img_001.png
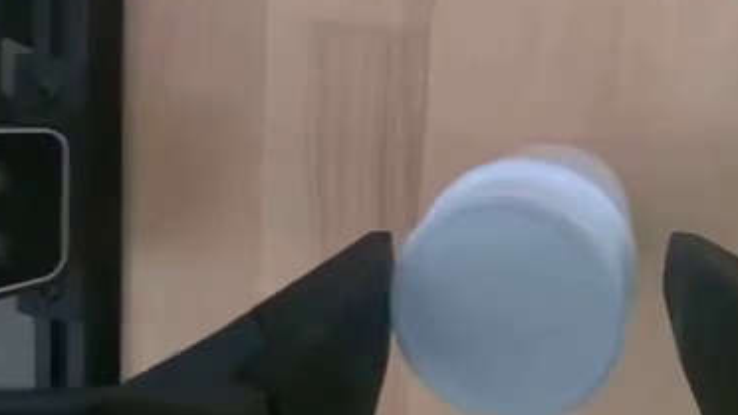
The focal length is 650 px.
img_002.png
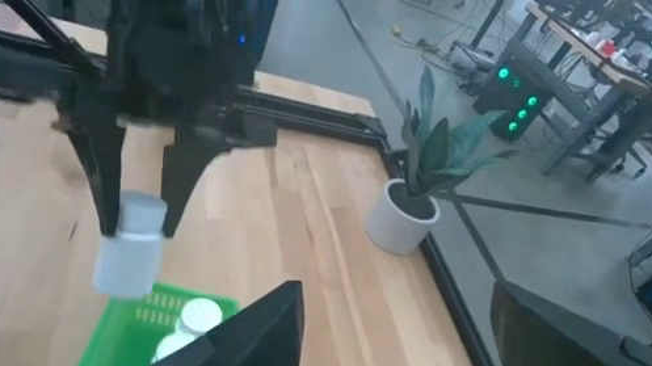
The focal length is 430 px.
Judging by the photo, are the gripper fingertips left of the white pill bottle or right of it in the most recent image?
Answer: Right.
